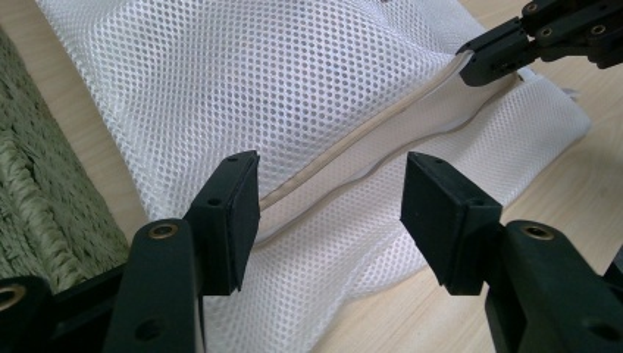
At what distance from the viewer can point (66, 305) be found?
62mm

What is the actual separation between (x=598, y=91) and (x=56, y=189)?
44.9cm

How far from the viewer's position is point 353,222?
0.710 ft

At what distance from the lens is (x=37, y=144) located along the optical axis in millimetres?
134

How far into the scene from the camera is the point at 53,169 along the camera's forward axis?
0.446ft

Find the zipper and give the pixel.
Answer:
(335,152)

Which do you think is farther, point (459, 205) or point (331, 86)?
point (331, 86)

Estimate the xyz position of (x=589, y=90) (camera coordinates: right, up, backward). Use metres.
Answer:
(0.283, 0.088, -0.322)

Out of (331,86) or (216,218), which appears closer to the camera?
(216,218)

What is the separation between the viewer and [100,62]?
0.195 m

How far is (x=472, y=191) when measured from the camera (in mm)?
80

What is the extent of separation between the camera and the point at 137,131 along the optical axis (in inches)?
7.19

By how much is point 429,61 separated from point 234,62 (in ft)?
0.356

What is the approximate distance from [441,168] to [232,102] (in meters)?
0.120

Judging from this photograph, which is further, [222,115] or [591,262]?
[591,262]

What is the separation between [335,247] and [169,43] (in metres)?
0.163

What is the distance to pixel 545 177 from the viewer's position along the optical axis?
26.4 cm

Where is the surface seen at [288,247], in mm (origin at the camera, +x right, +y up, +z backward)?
(-15, -45, -202)
